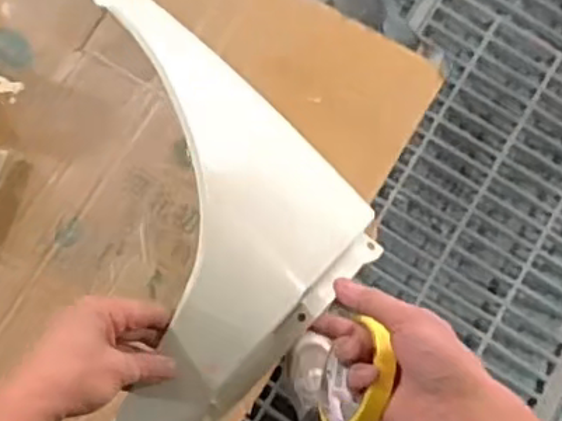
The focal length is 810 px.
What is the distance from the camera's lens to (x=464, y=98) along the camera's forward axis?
1579 mm

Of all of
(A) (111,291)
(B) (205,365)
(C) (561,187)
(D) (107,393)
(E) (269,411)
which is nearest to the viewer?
(D) (107,393)

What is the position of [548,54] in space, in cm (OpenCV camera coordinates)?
(49.9, -29.3, 160.4)

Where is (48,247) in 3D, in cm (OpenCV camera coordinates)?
(-23.8, 3.8, 80.5)

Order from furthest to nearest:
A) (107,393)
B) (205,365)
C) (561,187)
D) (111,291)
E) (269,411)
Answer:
(561,187) → (269,411) → (111,291) → (205,365) → (107,393)

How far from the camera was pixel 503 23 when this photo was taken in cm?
159.2

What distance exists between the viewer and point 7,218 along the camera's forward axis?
2.652 feet

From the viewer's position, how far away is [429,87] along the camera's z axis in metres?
0.864

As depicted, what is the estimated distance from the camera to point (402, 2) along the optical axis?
5.222ft

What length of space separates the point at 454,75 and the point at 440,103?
0.206ft

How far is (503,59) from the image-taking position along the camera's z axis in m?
1.586

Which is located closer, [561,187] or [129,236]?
[129,236]

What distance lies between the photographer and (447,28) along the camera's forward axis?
1577mm

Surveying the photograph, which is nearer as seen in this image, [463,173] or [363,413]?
[363,413]

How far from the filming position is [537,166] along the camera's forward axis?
1560 millimetres

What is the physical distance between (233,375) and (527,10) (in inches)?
49.75

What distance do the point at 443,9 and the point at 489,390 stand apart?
1.198 metres

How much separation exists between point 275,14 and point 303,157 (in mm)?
298

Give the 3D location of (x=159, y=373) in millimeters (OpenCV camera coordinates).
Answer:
(-85, 114, 555)

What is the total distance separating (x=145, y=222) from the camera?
0.816m

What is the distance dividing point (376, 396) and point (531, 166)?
1.089m

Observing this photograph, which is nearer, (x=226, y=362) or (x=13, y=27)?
(x=226, y=362)

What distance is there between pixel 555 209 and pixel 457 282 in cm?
22.3
